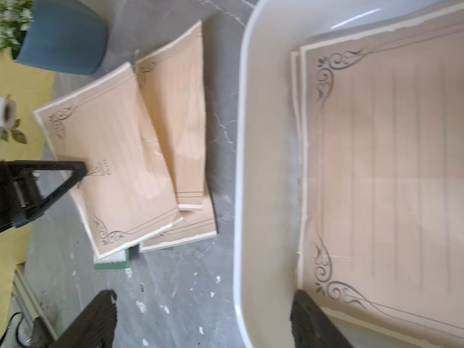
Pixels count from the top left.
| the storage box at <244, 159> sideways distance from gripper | Right: 3.1 centimeters |
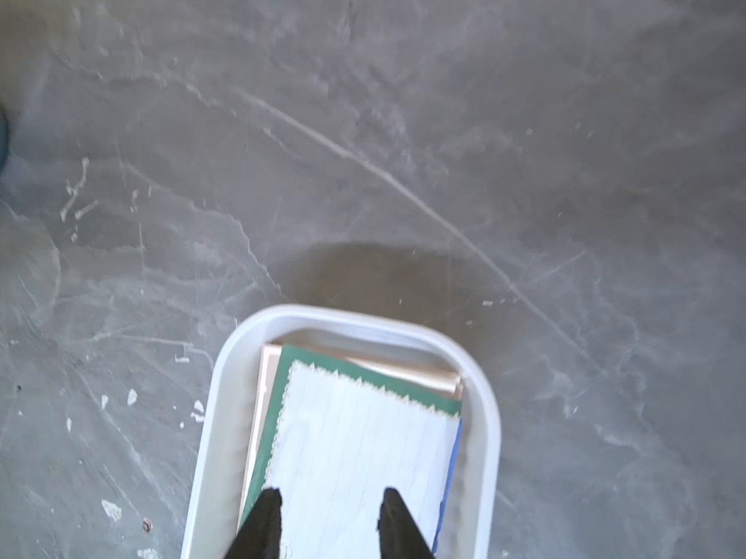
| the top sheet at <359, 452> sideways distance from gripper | Right: 2.1 centimeters |
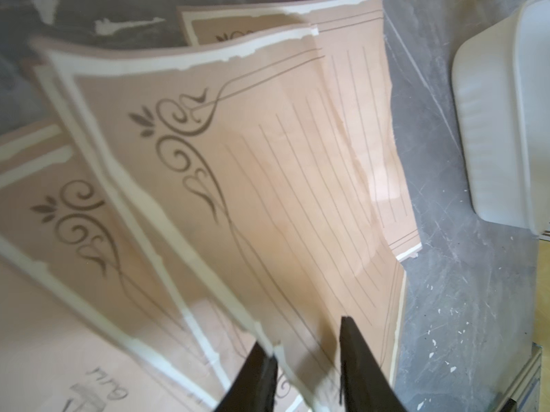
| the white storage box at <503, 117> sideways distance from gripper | Right: 20.4 centimeters |
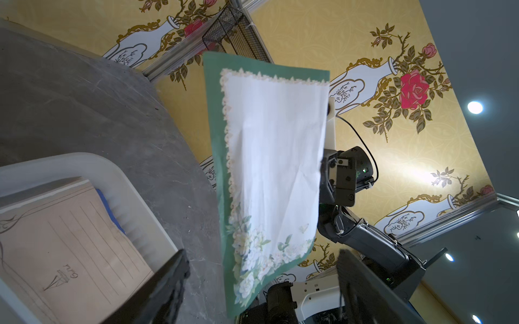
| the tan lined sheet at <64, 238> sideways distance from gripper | Left: 24.8 centimeters |
